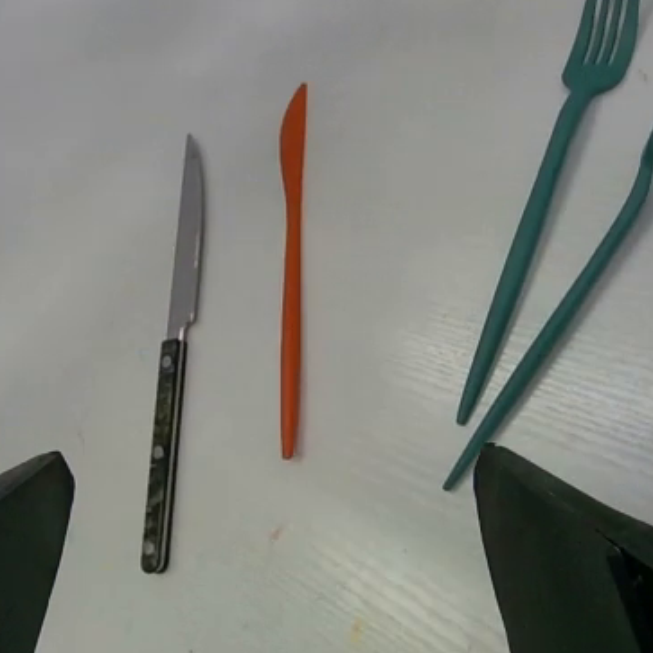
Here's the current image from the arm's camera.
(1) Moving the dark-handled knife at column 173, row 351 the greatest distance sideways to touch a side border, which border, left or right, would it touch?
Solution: Right
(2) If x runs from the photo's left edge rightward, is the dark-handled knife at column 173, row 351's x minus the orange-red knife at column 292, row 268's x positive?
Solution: No
